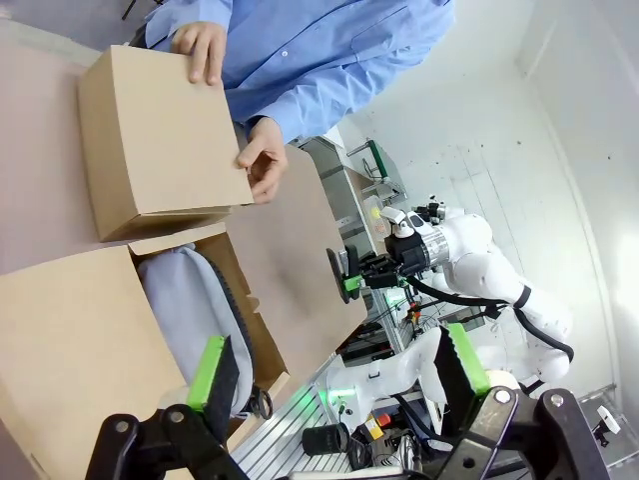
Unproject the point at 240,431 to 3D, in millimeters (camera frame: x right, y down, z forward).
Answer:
(-89, 209, 364)

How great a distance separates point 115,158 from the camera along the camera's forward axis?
0.356m

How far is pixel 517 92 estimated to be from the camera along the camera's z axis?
2.952m

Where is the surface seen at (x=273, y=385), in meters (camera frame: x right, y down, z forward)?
(-0.063, 0.190, 0.464)

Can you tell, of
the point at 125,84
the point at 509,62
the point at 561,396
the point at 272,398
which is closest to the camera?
the point at 561,396

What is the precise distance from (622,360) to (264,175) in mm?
3785

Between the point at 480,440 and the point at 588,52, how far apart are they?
3127mm

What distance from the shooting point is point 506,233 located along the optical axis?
9.868ft

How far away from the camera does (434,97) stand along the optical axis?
3189 millimetres

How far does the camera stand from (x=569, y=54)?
7.077 ft

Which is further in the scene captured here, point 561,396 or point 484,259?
point 484,259

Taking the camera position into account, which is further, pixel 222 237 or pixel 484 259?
pixel 484 259

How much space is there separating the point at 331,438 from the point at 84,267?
2.504ft

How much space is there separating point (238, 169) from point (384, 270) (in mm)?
345

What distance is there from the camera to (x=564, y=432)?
69 millimetres

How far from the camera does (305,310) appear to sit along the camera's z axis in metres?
0.806

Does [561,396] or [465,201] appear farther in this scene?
[465,201]

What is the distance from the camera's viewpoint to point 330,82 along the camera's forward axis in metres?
0.670

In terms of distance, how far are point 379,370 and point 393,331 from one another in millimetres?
1036

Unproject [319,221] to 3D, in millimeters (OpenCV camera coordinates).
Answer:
(1, -71, 1086)

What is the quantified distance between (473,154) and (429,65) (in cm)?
91.7

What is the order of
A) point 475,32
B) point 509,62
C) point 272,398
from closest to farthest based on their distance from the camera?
point 272,398 < point 475,32 < point 509,62

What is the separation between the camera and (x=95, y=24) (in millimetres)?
1226
